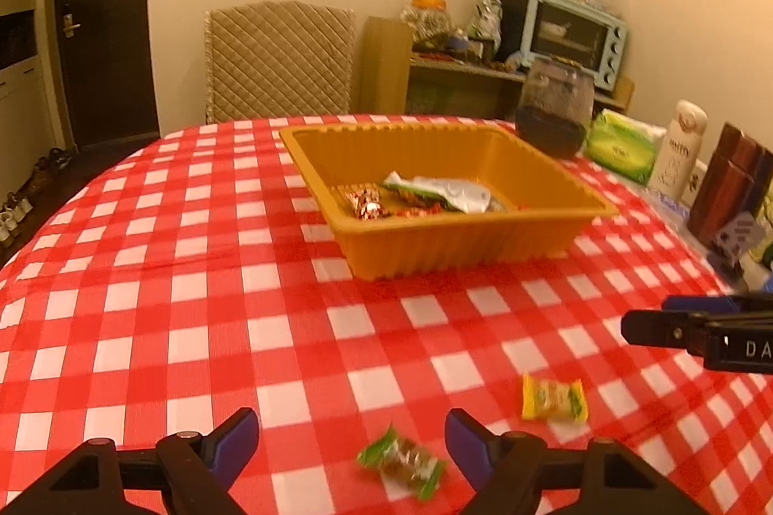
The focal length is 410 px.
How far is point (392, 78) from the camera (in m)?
1.029
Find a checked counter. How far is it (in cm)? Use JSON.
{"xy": [147, 278], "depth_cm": 29.3}
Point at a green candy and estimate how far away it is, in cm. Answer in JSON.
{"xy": [402, 463], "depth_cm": 18.9}
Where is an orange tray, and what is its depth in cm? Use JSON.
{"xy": [473, 245], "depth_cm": 30.1}
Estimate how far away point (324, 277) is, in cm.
30.7
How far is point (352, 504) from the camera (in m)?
0.186
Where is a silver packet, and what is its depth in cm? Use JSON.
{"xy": [445, 191], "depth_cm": 36.5}
